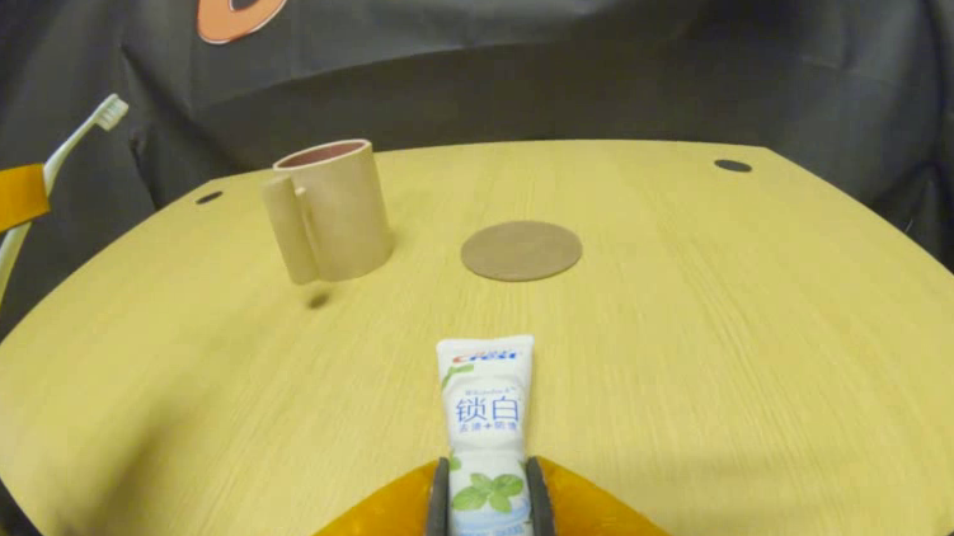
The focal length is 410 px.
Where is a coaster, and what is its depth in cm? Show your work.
Position in the image: (521, 250)
Edge pixels: (461, 251), (582, 251)
Apparent size = 582 - 461 = 121 px
Physical size ≈ 9.4 cm
Depth = focal length · physical size / apparent size = 410 · 9.4 / 121 = 31.9 cm
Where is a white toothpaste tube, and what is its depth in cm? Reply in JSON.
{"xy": [484, 413], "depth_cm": 14.7}
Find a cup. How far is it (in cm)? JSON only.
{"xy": [329, 210], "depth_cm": 26.8}
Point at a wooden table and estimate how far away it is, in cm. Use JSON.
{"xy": [761, 349], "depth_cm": 19.5}
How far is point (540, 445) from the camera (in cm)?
16.5
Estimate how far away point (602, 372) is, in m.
0.199
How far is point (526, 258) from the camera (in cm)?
30.3
